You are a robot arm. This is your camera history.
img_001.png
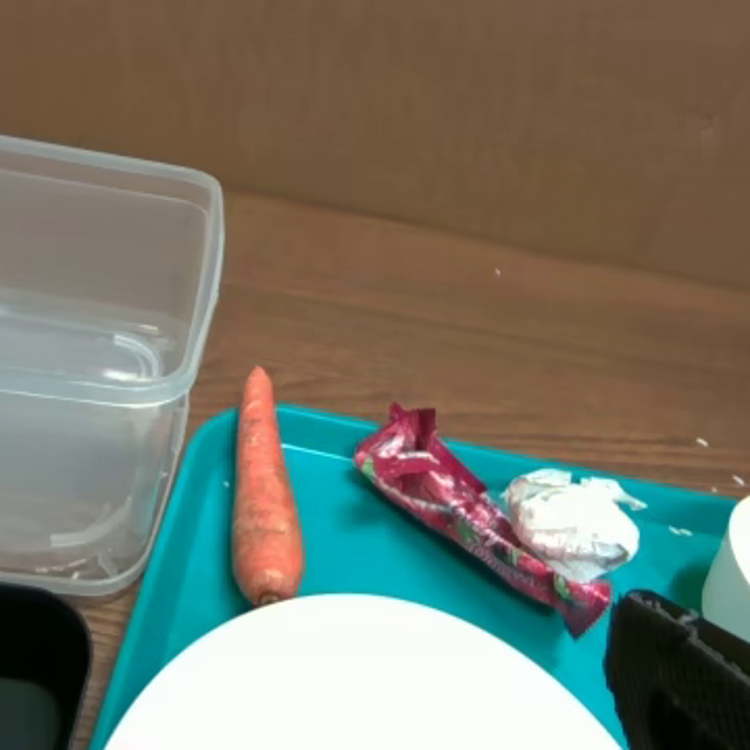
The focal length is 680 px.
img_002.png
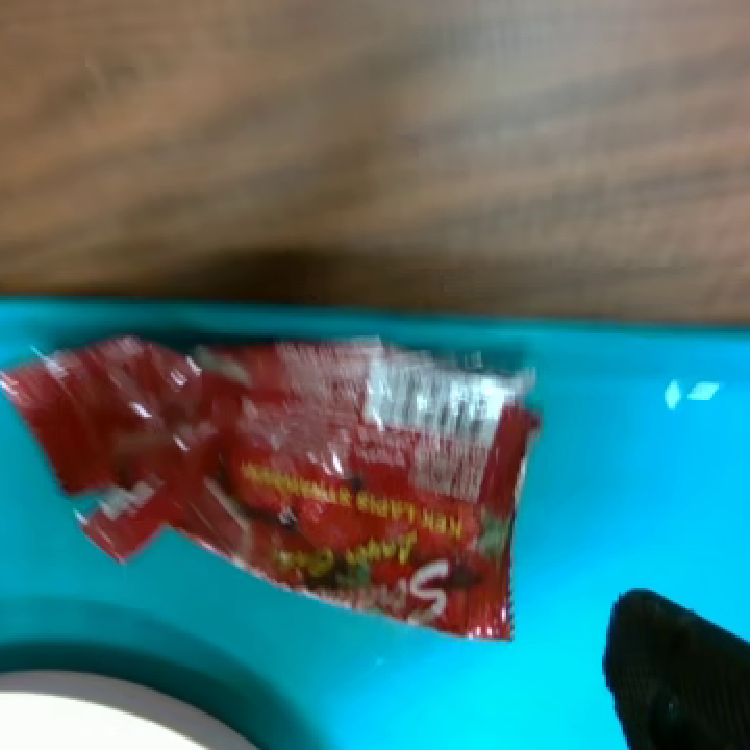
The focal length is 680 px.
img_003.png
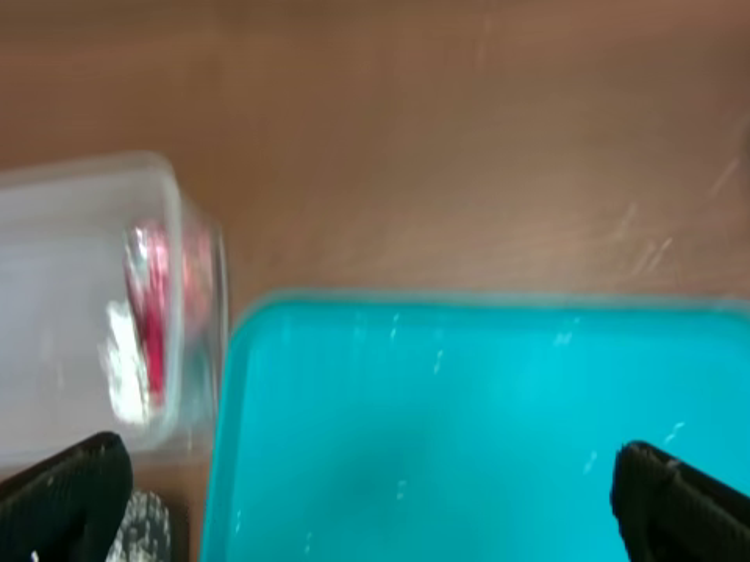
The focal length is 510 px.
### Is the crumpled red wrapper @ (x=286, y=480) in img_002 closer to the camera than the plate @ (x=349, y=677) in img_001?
yes

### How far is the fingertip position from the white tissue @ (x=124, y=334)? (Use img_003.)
12.9 inches

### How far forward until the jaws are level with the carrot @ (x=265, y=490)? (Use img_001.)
6.5 inches

